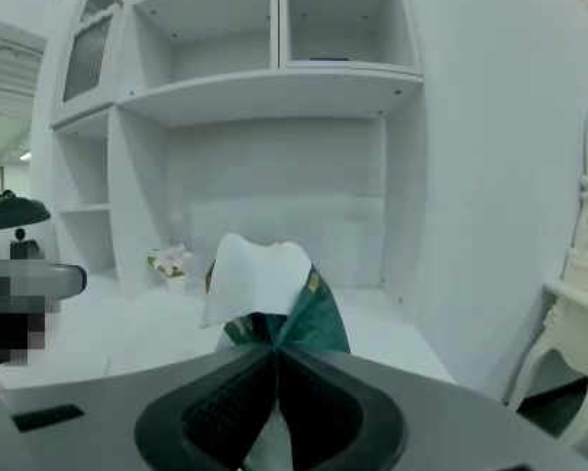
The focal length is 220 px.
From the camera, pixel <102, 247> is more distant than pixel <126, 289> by 6 inches.
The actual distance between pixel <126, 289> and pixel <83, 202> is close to 14 inches.
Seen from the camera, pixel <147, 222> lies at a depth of 22 inches.
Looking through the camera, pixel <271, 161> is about 25 inches away.
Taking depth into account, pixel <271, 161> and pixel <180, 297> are 19 inches apart.
